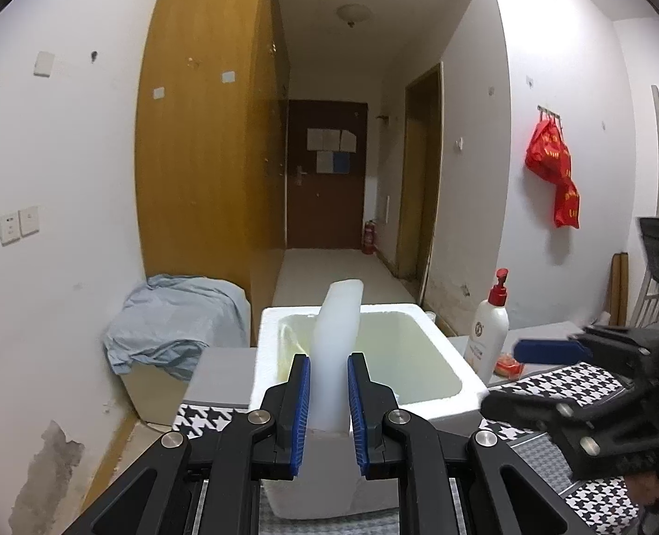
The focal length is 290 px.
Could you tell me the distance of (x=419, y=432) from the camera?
0.223 ft

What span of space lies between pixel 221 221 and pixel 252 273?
0.322m

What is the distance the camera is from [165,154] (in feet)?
3.710

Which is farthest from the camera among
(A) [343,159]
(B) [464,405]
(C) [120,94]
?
(A) [343,159]

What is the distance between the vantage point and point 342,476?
6.82 inches

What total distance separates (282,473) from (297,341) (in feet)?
0.813

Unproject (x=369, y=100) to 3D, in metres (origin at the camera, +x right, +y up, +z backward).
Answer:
(0.539, 2.264, -3.369)

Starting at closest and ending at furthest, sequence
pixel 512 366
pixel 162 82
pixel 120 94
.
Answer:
pixel 512 366 → pixel 120 94 → pixel 162 82

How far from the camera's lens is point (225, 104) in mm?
1091

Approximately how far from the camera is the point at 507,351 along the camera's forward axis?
490mm

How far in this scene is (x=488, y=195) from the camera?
138.9 cm

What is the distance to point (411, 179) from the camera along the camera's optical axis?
8.824 ft

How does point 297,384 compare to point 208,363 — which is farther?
point 208,363

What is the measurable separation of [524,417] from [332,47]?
358.8 centimetres

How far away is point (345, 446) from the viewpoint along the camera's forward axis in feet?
0.522

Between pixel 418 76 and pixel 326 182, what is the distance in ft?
6.260

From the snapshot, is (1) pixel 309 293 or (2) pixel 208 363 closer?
(2) pixel 208 363

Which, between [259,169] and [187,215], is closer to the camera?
[187,215]

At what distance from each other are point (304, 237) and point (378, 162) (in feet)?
4.737

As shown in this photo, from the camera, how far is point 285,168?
11.794 ft

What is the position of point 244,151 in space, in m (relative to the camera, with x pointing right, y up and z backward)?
(-0.380, 0.526, -1.175)

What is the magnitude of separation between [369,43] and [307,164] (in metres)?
1.791

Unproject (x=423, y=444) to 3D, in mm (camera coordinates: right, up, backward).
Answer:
(25, -47, -63)
